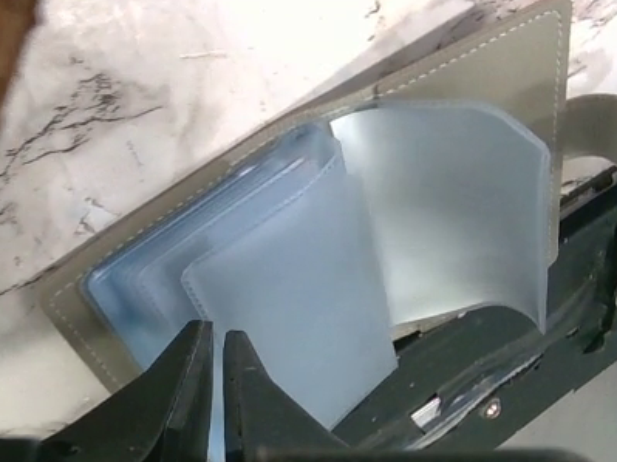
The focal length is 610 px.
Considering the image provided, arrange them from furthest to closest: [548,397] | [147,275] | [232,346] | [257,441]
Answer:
[548,397], [147,275], [232,346], [257,441]

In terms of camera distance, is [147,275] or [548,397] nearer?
[147,275]

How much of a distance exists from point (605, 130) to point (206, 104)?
0.404 ft

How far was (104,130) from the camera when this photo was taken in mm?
134

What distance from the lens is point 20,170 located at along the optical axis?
12.6 cm

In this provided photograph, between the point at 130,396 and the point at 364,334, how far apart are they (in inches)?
4.54

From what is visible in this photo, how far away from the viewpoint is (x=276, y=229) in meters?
0.159

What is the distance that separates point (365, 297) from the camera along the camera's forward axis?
0.193 meters

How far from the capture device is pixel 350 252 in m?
0.180

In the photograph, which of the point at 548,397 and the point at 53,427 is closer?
the point at 53,427

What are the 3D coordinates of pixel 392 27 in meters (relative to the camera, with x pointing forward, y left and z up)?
(0.170, -0.022, 0.055)

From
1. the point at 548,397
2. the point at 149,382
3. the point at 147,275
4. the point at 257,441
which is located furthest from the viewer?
the point at 548,397

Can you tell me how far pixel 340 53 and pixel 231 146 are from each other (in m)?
0.038

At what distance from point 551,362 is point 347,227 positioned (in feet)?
0.664

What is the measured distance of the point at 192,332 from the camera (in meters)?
0.134

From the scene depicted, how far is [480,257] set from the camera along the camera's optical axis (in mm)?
195

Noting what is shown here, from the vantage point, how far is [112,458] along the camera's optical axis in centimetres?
6.7

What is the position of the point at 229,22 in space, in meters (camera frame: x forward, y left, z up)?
(0.140, 0.018, 0.048)

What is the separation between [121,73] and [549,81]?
12.4 centimetres

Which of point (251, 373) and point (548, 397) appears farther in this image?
point (548, 397)

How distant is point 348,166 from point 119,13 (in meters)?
0.074

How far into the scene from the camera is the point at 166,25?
13.2cm

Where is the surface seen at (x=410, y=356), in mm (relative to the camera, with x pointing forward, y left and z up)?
(254, -42, -52)
